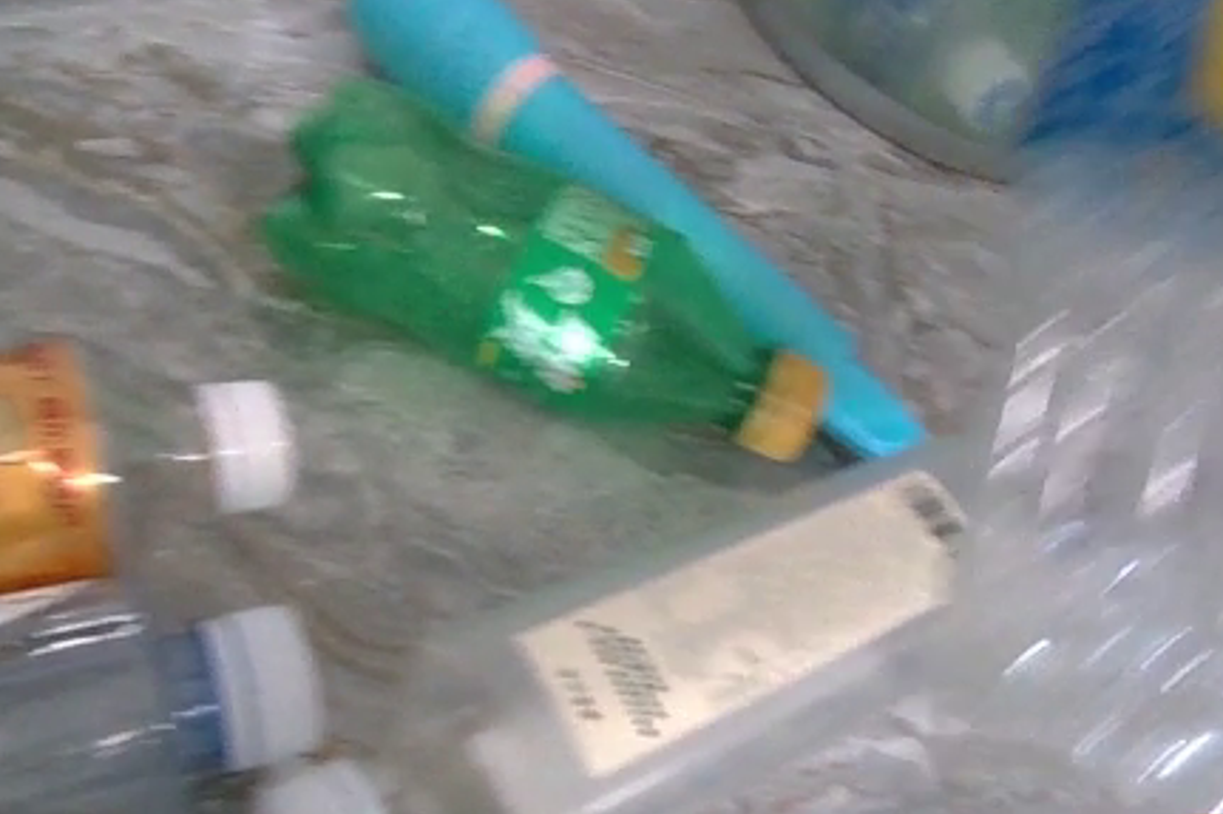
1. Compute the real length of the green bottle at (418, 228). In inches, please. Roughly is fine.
6
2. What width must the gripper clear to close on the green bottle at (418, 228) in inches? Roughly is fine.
2
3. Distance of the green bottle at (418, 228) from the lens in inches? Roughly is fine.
11
